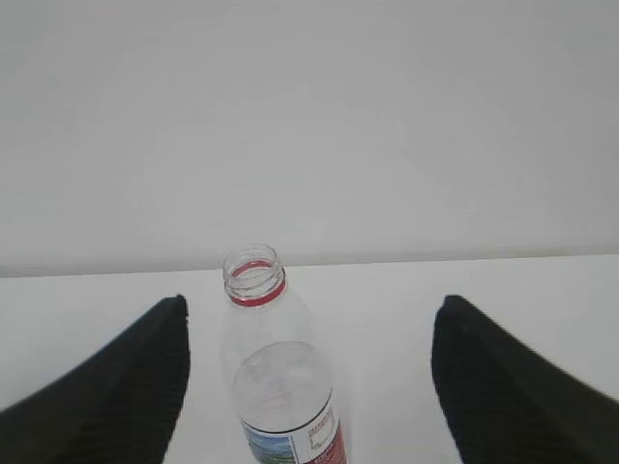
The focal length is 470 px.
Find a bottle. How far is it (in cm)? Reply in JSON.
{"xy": [280, 386], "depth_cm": 26.8}
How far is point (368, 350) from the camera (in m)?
0.45
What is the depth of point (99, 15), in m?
0.41
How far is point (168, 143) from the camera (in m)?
0.49
